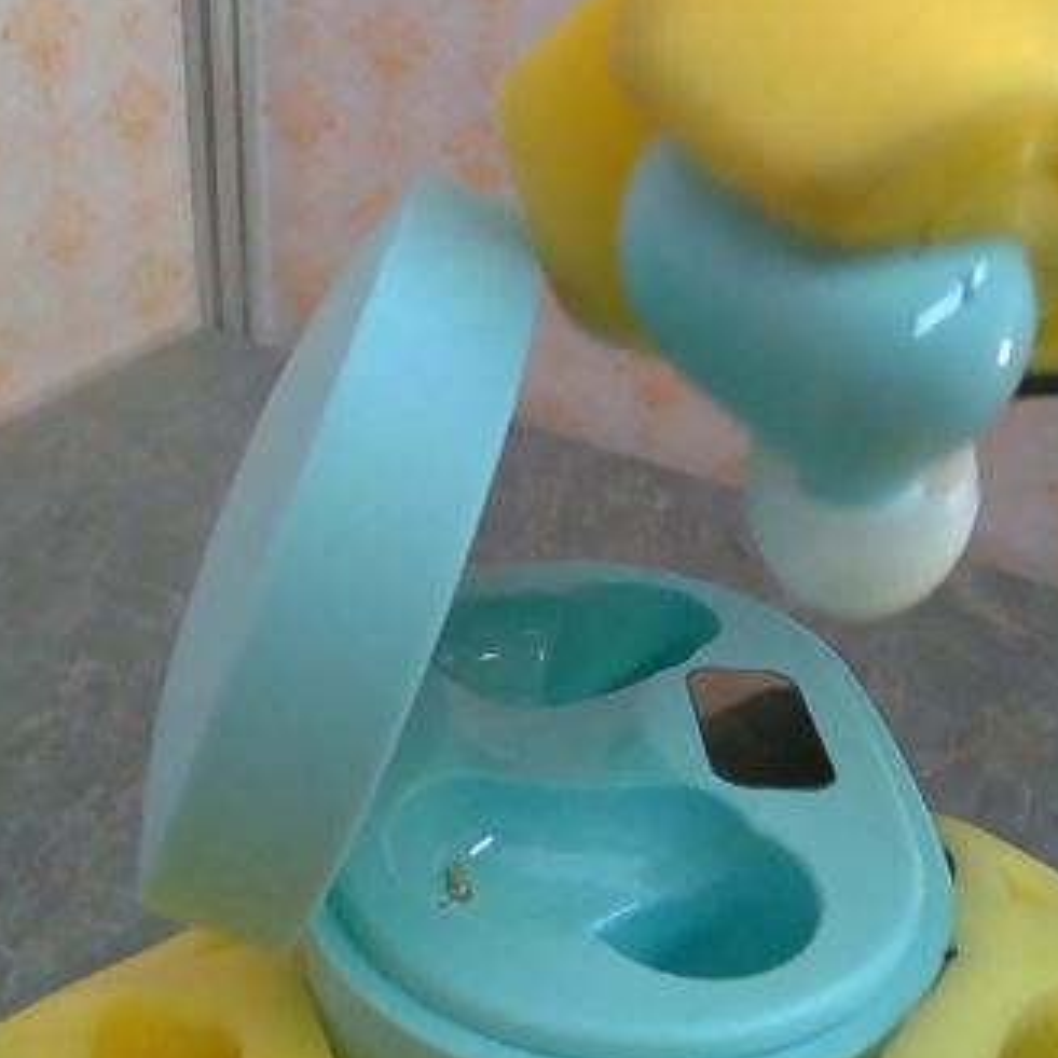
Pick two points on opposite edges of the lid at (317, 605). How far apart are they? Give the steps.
Real size ≈ 4.3 cm
Opposite edges: (204, 924), (465, 193)
Size in the image = sqrt((465 - 204)^2 + (924 - 193)^2) = 776 px
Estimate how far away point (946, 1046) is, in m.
0.07
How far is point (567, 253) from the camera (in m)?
0.07
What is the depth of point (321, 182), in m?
0.90
